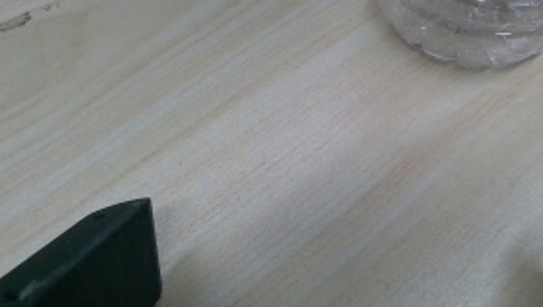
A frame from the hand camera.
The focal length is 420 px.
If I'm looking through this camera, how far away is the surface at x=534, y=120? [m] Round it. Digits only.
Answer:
0.11
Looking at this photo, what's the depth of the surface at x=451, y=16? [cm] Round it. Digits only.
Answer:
11
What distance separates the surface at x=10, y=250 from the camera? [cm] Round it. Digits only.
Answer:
11
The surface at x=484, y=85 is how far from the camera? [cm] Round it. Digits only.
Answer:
12
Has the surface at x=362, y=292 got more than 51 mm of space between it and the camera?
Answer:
yes
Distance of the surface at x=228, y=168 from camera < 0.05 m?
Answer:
no
